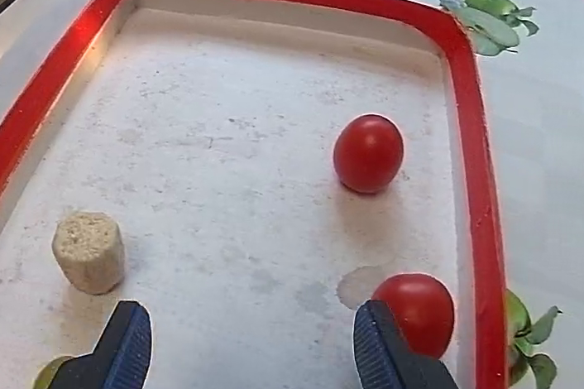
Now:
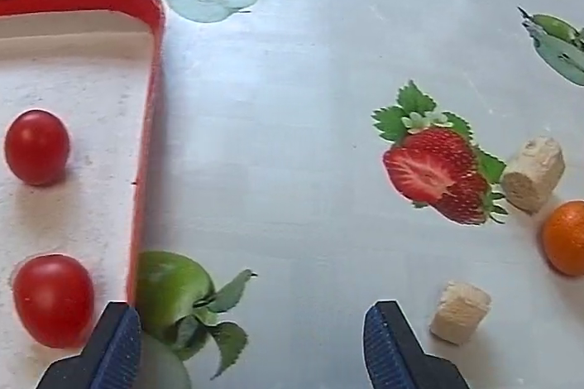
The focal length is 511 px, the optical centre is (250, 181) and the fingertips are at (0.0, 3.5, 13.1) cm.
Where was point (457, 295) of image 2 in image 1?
out of view
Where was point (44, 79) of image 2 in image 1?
[341, 79]
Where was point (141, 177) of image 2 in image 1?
[478, 204]
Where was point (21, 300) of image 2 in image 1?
[397, 318]
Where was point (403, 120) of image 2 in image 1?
out of view
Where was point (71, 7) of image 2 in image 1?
[363, 9]
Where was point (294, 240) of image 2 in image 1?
[582, 284]
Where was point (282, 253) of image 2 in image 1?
[575, 295]
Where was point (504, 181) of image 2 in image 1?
out of view
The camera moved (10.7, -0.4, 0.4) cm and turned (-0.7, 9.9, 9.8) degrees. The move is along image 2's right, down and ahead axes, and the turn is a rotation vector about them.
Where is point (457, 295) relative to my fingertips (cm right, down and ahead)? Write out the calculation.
Match in image 1: out of view, so can't triangulate
Depth by eye ≈ 17.9 cm
Right of the camera ≈ 7.9 cm
Down from the camera ≈ 4.3 cm
Offset = (right, down, depth) - fingertips = (7.9, 4.3, 17.9) - (0.0, 3.5, 13.1) = (7.9, 0.8, 4.8) cm
Between the fingers? no
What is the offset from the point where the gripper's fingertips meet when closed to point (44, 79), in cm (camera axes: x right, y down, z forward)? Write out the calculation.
Match in image 1: (341, 79)
Lens distortion: too large to triangulate
Depth by eye ≈ 26.7 cm
Right of the camera ≈ -11.6 cm
Down from the camera ≈ -5.7 cm
Offset = (right, down, depth) - fingertips = (-11.6, -5.7, 26.7) - (0.0, 3.5, 13.1) = (-11.6, -9.2, 13.6) cm
Between the fingers? no
